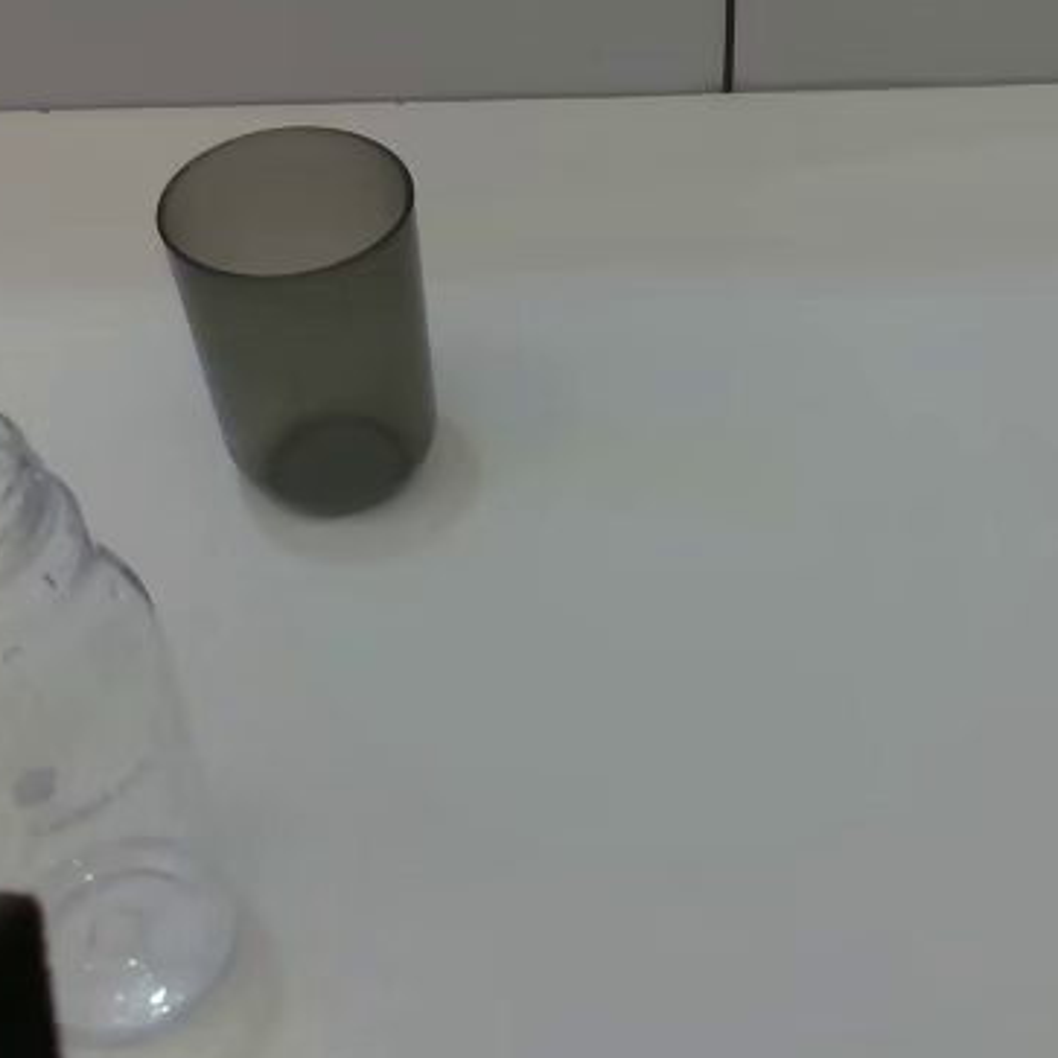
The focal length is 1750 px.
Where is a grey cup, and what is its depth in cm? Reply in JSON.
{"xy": [339, 269], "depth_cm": 46.1}
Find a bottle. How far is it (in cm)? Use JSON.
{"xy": [16, 706], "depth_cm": 33.3}
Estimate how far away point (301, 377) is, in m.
0.48
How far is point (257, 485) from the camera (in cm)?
52.5
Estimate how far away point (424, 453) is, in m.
0.54
